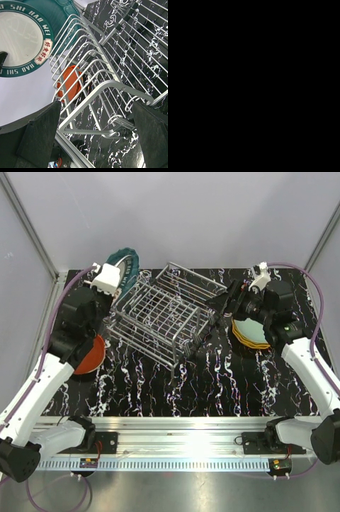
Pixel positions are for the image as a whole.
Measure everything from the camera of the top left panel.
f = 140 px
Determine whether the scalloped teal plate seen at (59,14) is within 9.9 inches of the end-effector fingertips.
No

